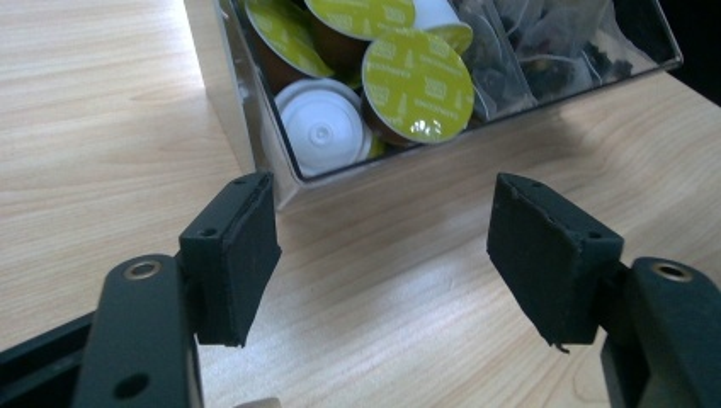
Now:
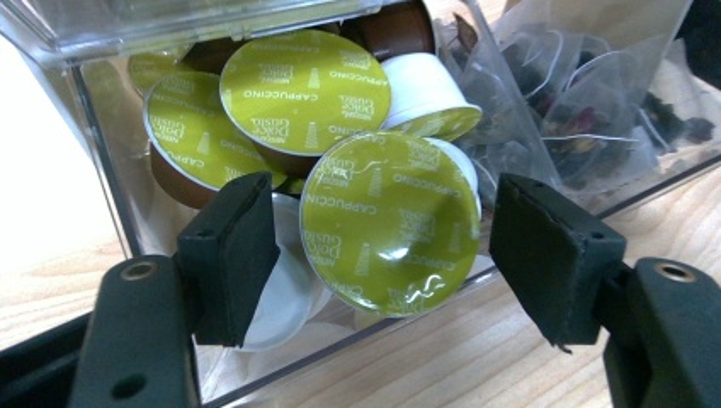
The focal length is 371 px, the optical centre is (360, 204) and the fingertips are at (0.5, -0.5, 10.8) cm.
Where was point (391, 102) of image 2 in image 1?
[415, 15]
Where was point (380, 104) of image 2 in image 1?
[408, 14]
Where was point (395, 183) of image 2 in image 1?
[421, 61]
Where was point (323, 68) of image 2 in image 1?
out of view
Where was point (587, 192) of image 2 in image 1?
[543, 100]
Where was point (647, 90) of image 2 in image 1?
[588, 40]
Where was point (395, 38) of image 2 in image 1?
out of view
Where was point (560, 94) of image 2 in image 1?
[527, 33]
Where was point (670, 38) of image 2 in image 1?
[606, 2]
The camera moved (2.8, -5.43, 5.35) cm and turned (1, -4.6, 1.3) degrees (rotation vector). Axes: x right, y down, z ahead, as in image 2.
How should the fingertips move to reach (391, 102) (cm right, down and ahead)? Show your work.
Same point in image 1: (415, 15)
Lens distortion: small
Corrected for the turn = (415, 15) rotated by (-1, 4.6, -1.3) degrees = (441, 19)
Shift in y = 19 - 102 = -83 px
Pixels from centre = 19 - 204 = -185 px
Depth = (focal length · move down - pixels from centre · move ahead) / shift = (371 · (-5.43) - (-185) · 5.35) / (-83) = (-2014.53 - (-989.75)) / (-83) = -1024.78 / (-83) = 12.3 cm
Right of the camera = (x - centre x) · depth / focal length = (391 - 360) · 12.3 / 371 = 1.0 cm
Down from the camera = (y - centre y) · depth / focal length = (102 - 204) · 12.3 / 371 = -3.4 cm
From the fingertips = (right, down, depth) - fingertips = (1.0, -3.4, 12.3) - (0.5, -0.5, 10.8) = (0.5, -2.9, 1.5) cm
Would the fingertips close on that exact spot? no
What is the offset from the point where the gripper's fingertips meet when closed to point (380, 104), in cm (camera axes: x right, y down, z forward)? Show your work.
Same point in image 1: (408, 14)
Lens distortion: small
Corrected for the turn = (408, 14) rotated by (-1, 4.6, -1.3) degrees = (434, 18)
Shift in y = 18 - 104 = -86 px
Pixels from centre = 18 - 204 = -186 px
Depth = (focal length · move down - pixels from centre · move ahead) / shift = (371 · (-5.43) - (-186) · 5.35) / (-86) = (-2014.53 - (-995.1)) / (-86) = -1019.43 / (-86) = 11.9 cm
Right of the camera = (x - centre x) · depth / focal length = (380 - 360) · 11.9 / 371 = 0.6 cm
Down from the camera = (y - centre y) · depth / focal length = (104 - 204) · 11.9 / 371 = -3.2 cm
From the fingertips = (right, down, depth) - fingertips = (0.6, -3.2, 11.9) - (0.5, -0.5, 10.8) = (0.1, -2.7, 1.1) cm
Would the fingertips close on that exact spot? no
